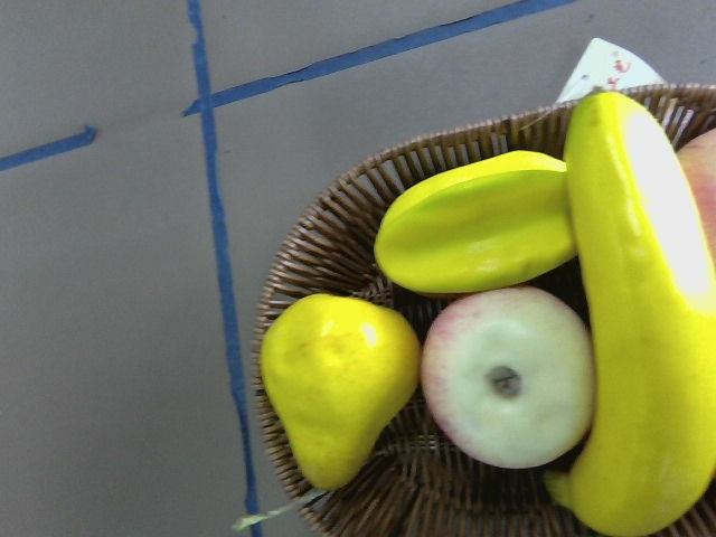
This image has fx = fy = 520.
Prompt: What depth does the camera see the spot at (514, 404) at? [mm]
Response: 203 millimetres

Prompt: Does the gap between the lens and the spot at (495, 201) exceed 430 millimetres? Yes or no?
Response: no

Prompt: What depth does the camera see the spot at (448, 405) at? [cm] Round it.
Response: 21 centimetres

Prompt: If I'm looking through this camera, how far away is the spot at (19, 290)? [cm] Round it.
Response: 37 centimetres

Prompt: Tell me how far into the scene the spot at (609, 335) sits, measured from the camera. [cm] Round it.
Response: 18 centimetres

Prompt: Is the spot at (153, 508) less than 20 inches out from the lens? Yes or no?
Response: yes

